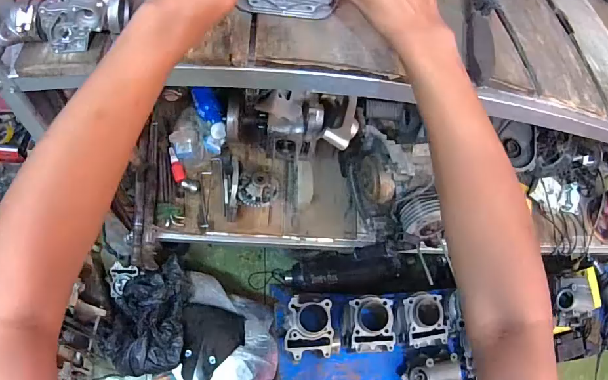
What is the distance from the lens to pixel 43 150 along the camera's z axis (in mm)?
221

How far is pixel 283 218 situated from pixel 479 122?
0.679 meters

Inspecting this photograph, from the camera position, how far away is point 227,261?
138.3cm

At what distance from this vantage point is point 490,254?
0.919 feet

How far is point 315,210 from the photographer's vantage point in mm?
965

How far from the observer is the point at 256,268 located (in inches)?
54.33

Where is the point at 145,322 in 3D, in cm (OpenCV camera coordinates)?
(-44.2, 37.1, 103.2)

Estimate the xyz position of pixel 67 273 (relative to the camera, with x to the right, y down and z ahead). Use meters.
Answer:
(-0.157, 0.054, 0.233)

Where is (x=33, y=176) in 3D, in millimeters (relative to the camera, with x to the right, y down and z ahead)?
(-169, -12, 215)

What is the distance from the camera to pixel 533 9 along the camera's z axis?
0.554 metres

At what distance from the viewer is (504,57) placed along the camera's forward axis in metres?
0.456

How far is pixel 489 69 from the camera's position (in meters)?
0.408

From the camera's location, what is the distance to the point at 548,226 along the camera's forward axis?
1089 millimetres
